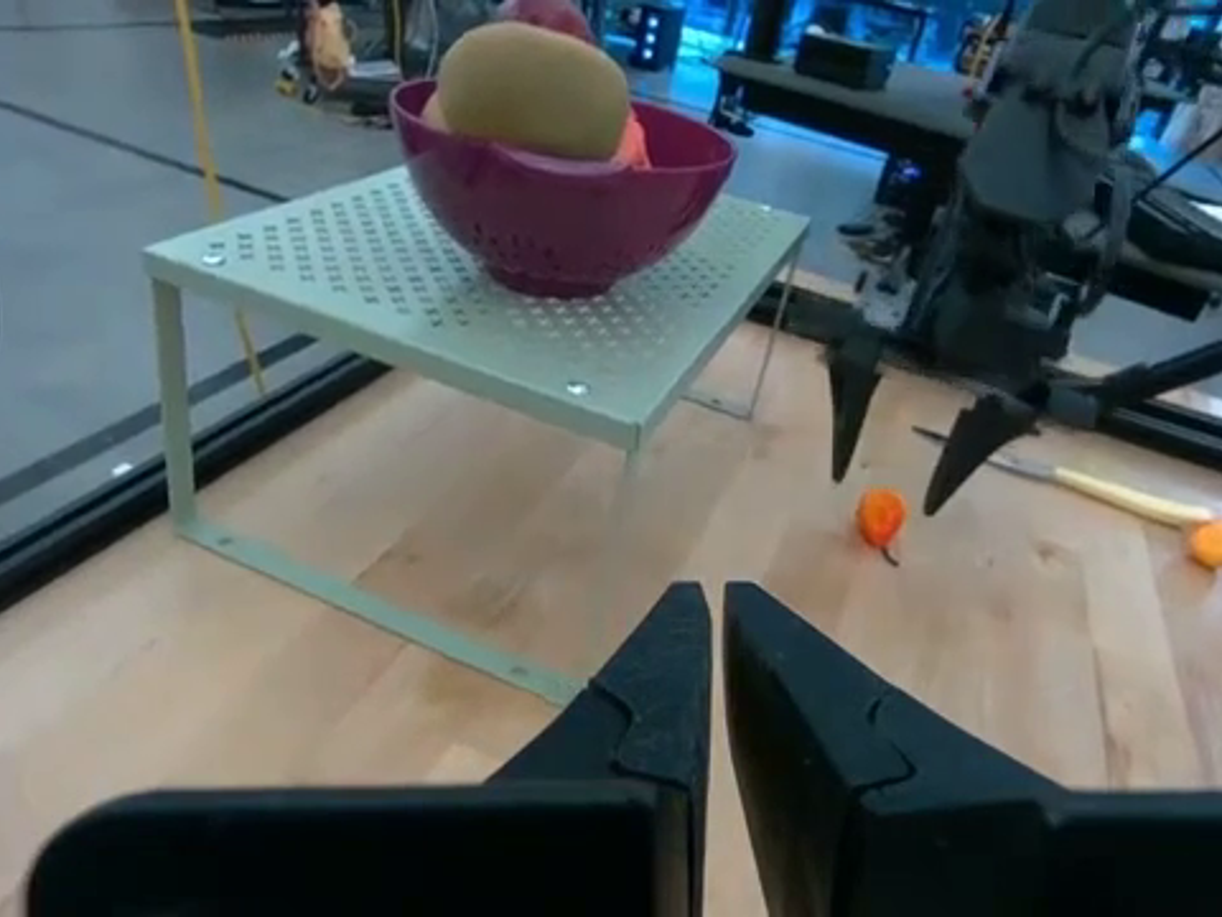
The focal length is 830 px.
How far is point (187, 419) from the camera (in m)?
0.395
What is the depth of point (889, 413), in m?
0.669
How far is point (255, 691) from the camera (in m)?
0.354
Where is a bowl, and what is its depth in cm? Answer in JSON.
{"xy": [566, 225], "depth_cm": 31.6}
